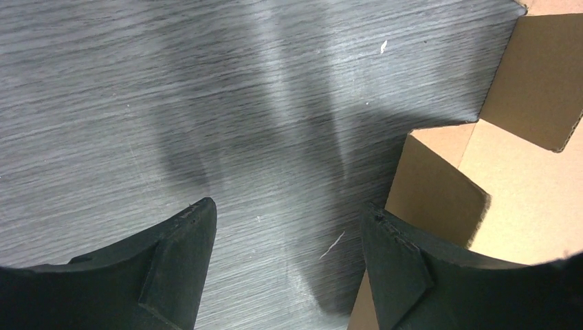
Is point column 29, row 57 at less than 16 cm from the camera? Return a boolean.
True

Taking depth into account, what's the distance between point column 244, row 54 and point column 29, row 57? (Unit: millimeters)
The actual distance between point column 244, row 54 and point column 29, row 57 is close to 82 mm.

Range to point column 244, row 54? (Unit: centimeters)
Point column 244, row 54 is at a depth of 13.0 cm.

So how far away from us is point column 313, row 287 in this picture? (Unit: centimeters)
The range from the camera to point column 313, row 287 is 21.1 cm.

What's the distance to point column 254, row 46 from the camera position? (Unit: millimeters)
In this image, the depth of point column 254, row 46 is roughly 130 mm.

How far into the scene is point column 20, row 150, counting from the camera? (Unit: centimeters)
In camera coordinates, point column 20, row 150 has a depth of 12.7 cm.

